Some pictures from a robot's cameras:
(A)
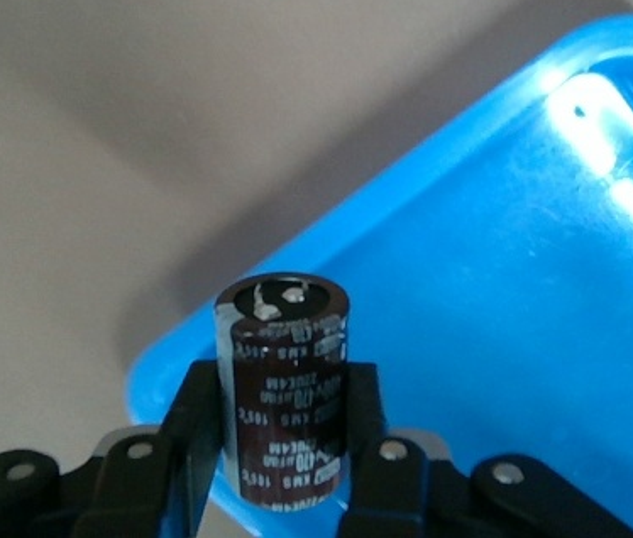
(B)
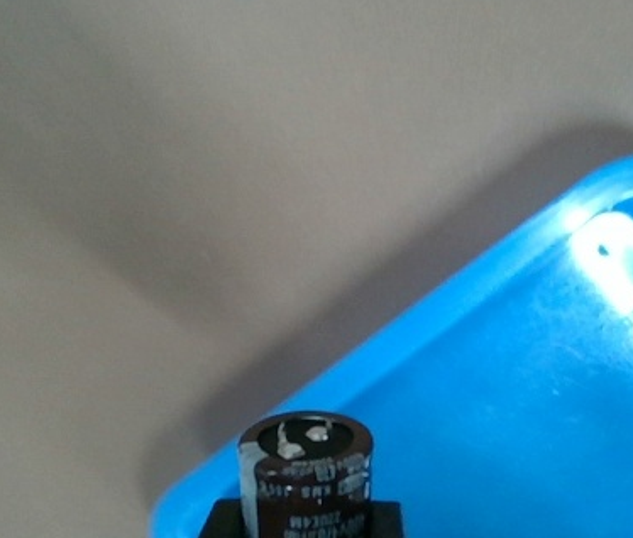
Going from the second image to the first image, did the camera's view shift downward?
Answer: yes
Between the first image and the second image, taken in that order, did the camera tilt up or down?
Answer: up
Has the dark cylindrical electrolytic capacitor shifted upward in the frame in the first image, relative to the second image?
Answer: yes
